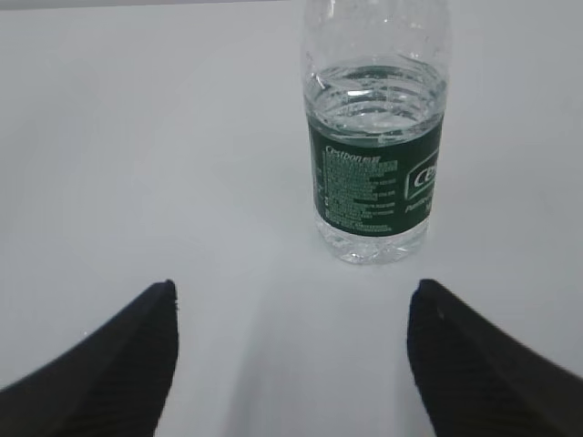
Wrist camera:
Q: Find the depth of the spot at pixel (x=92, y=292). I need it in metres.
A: 0.239 m
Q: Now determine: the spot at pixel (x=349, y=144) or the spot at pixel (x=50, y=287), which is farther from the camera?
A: The spot at pixel (x=50, y=287)
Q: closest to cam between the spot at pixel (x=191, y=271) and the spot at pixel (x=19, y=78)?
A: The spot at pixel (x=191, y=271)
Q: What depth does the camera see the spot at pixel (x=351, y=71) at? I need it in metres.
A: 0.176 m
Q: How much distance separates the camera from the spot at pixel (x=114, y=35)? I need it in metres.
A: 0.473 m
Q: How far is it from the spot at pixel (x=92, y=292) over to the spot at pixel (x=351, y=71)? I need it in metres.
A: 0.175 m
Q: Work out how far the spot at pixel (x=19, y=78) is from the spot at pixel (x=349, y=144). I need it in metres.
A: 0.382 m
